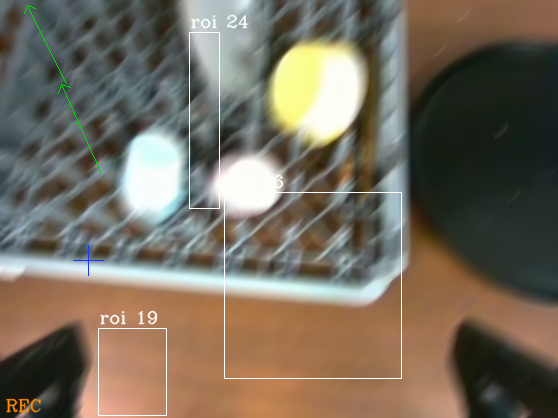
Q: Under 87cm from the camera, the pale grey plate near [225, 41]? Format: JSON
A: {"result": true}
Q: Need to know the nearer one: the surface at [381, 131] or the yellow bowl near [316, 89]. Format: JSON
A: {"result": "yellow bowl near [316, 89]"}
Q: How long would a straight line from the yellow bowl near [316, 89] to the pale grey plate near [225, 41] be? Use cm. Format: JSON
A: {"result_cm": 11.9}
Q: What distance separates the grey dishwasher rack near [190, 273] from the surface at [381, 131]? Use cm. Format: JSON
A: {"result_cm": 27.8}
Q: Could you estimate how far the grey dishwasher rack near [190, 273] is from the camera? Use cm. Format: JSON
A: {"result_cm": 42.4}
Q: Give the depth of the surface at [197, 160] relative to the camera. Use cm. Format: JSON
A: {"result_cm": 48.1}
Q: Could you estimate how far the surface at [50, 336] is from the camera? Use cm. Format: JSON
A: {"result_cm": 8.3}
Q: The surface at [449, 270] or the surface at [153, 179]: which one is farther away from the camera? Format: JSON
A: {"result": "surface at [449, 270]"}
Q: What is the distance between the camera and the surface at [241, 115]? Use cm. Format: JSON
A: {"result_cm": 50.3}
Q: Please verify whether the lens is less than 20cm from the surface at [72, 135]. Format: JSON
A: {"result": false}
